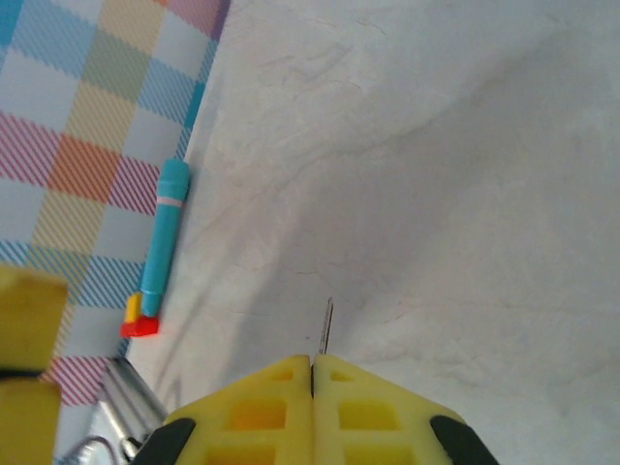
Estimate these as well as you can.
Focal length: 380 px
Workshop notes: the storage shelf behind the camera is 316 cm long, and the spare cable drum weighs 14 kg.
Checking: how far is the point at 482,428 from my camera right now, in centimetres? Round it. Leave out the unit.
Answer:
23
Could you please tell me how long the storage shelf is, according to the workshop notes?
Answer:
The storage shelf is 316 cm long.
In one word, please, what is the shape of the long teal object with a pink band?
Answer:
Cylindrical
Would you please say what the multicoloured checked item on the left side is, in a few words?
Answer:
A checked cloth
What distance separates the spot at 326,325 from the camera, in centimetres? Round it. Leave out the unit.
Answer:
33
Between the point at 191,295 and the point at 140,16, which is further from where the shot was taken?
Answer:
point at 140,16
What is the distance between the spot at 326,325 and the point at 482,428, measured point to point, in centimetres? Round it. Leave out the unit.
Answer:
14
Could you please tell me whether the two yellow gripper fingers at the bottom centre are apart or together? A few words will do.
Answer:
Together at the middle
